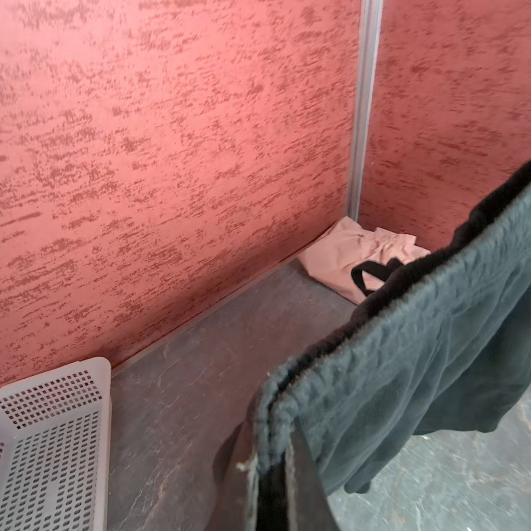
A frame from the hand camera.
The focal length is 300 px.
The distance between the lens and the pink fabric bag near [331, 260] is 862 millimetres.
